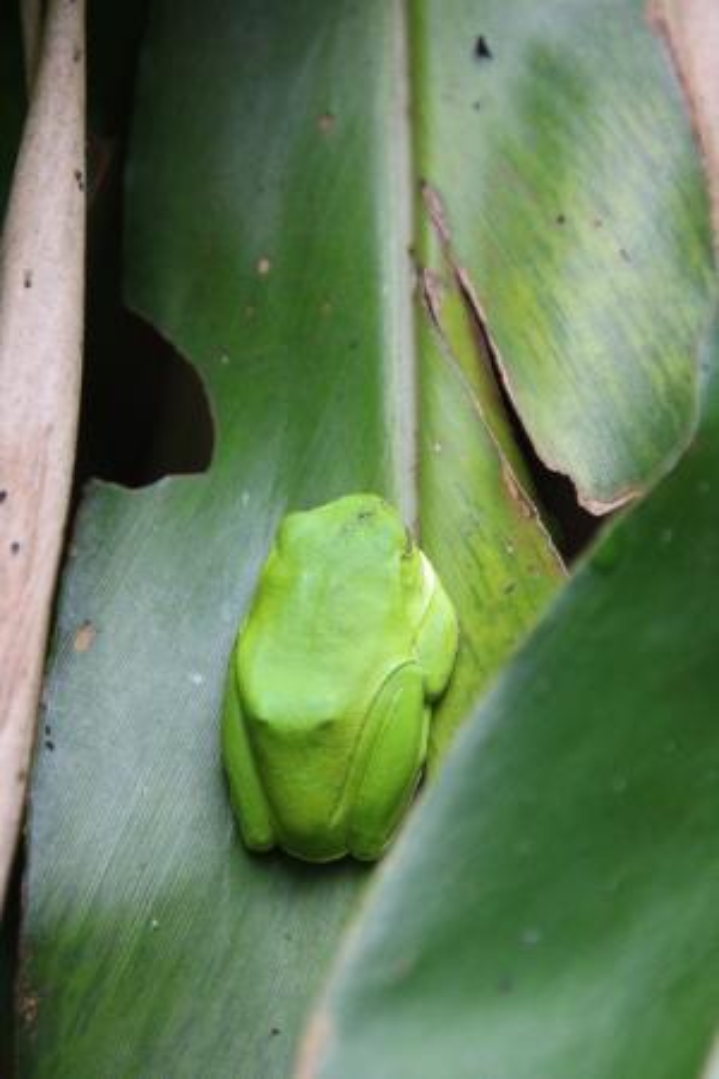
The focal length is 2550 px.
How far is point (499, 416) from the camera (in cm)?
27.6
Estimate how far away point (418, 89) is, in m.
0.286
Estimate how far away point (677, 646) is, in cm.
20.9
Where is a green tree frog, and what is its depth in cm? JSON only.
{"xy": [334, 682], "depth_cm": 26.4}
